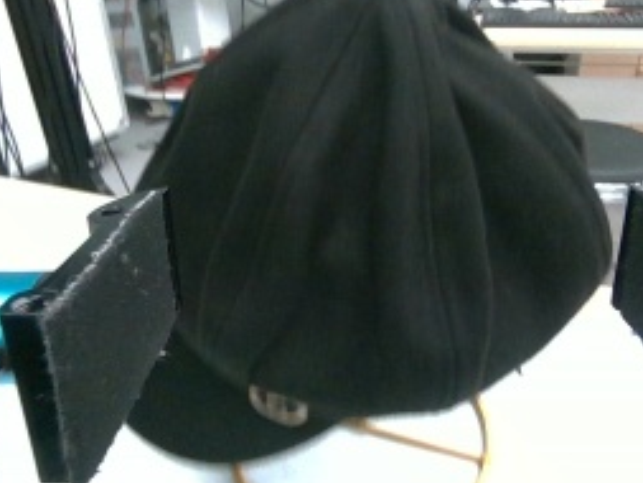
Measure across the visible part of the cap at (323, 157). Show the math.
Real size ≈ 15.8 cm
Edges: (283, 3), (392, 414)
Size in the image = √((392 - 283)² + (414 - 3)²) = 425 px
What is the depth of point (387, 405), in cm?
18.8
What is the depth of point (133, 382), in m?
0.083
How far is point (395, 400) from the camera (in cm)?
18.6
